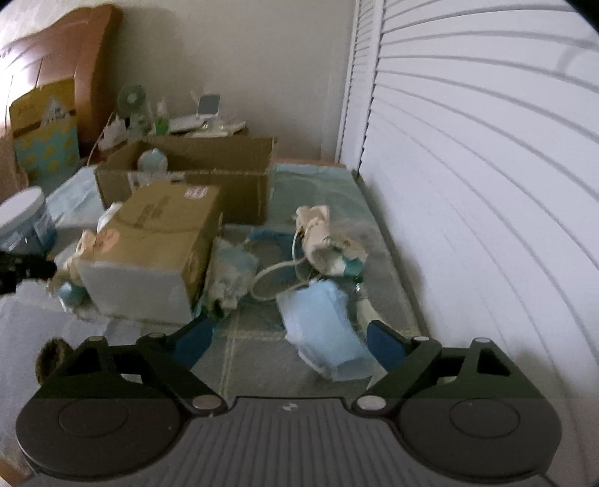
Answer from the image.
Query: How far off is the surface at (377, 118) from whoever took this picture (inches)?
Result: approximately 15.7 in
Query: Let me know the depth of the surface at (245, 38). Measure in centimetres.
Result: approximately 72.7 cm
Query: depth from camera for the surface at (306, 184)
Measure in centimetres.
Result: approximately 40.4 cm
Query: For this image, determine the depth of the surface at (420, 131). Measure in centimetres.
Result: approximately 25.2 cm
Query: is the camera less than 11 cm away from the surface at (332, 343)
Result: no
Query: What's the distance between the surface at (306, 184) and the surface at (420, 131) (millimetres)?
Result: approximately 192 mm
